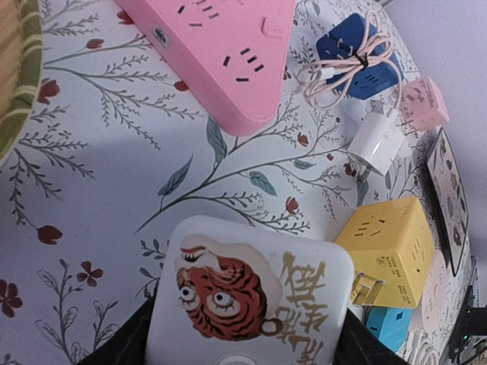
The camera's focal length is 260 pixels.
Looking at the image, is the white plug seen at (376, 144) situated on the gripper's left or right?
Right
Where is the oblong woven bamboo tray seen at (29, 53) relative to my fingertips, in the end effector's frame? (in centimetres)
Left by 8.8 cm / up by 10.2 cm / forward by 2.6 cm
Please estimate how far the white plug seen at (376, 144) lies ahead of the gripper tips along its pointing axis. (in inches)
4.9 in
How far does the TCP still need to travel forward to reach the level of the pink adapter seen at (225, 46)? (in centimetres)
8.7 cm
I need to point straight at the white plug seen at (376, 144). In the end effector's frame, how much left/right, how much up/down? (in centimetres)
Right by 11.0 cm / up by 3.0 cm
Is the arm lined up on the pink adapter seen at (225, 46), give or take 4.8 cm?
No
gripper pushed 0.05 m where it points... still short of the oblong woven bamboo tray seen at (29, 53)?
No
